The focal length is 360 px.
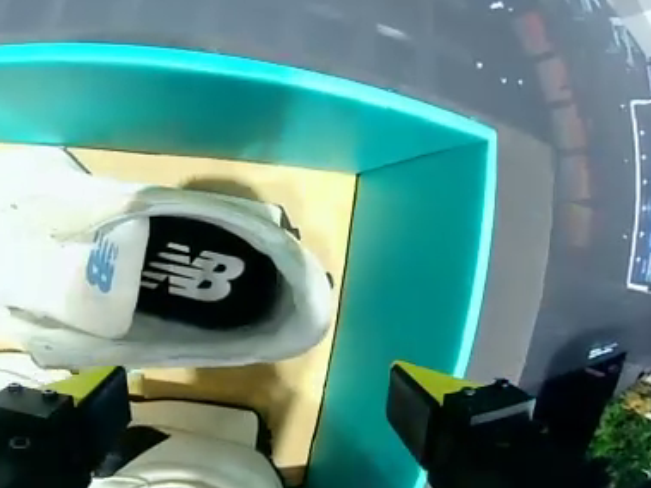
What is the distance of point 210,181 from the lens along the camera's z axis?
23.4cm

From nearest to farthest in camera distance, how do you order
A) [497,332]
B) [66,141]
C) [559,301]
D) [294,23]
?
[66,141], [294,23], [497,332], [559,301]

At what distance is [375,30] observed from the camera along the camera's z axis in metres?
0.28

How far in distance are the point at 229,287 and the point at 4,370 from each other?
184 millimetres

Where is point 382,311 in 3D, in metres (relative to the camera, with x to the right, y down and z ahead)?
(0.036, 0.042, 0.224)

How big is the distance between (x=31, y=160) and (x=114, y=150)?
64 mm

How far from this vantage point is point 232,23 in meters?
0.23

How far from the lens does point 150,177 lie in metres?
0.22

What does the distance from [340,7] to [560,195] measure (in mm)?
343

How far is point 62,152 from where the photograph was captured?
0.19 metres

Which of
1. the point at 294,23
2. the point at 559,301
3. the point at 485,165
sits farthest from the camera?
the point at 559,301

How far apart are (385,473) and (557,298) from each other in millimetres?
360

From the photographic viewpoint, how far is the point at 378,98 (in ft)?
0.42

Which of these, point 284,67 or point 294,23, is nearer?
point 284,67

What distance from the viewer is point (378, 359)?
220mm

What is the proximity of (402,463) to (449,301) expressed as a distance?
0.10m

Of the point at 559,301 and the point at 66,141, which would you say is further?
the point at 559,301

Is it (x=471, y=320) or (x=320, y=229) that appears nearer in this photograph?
(x=471, y=320)

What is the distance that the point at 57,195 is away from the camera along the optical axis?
194 mm

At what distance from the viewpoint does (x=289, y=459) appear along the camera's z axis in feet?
0.92

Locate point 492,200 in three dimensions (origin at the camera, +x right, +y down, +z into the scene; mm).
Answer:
(77, -19, 153)

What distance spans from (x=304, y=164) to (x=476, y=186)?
12.3cm

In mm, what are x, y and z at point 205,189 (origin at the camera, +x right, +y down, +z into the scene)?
(-80, -37, 233)
